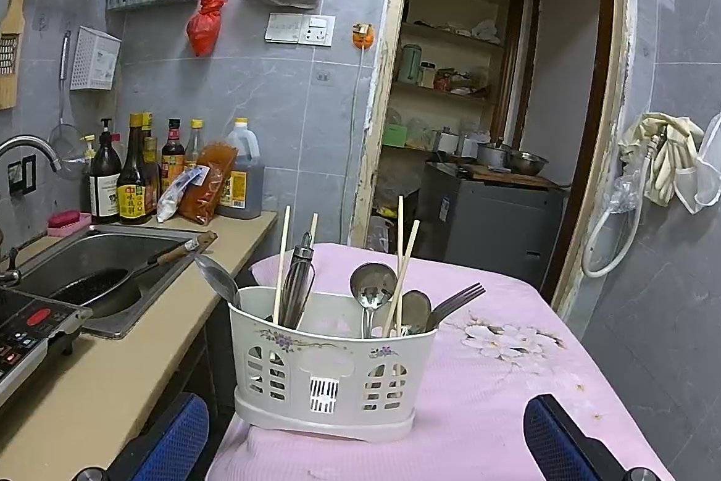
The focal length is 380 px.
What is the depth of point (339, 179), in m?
0.98
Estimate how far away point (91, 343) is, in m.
0.39
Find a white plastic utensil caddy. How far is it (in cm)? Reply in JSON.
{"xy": [312, 378], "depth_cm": 31.9}
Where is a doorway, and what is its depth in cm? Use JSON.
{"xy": [514, 61], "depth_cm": 183.0}
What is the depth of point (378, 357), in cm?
31.3
